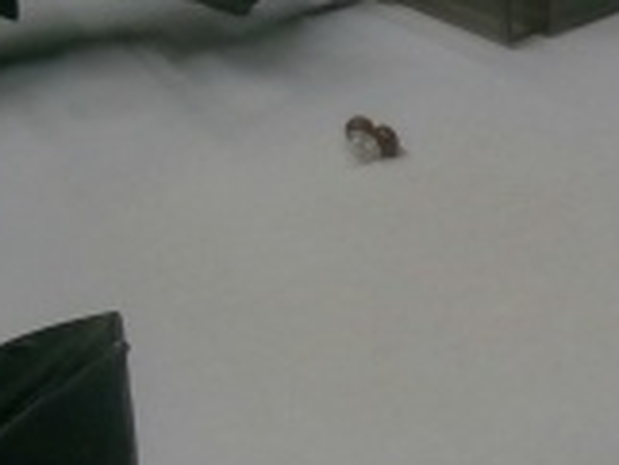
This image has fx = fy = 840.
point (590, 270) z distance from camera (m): 0.228
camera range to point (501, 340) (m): 0.211
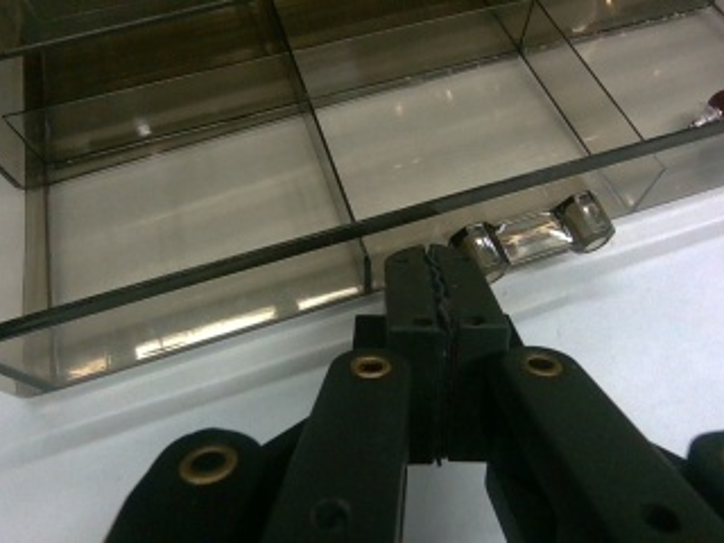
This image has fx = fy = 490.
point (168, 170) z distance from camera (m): 0.139
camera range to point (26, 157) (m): 0.138
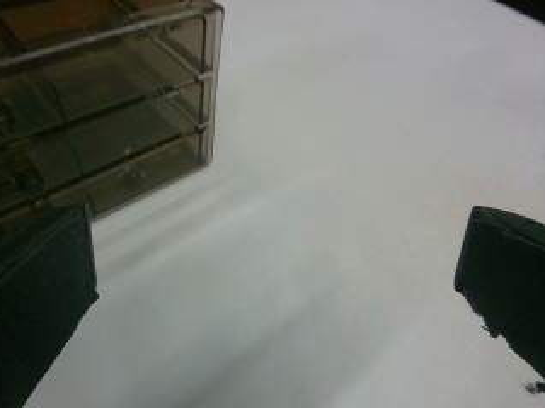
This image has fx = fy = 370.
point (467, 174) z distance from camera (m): 0.288
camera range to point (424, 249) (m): 0.238
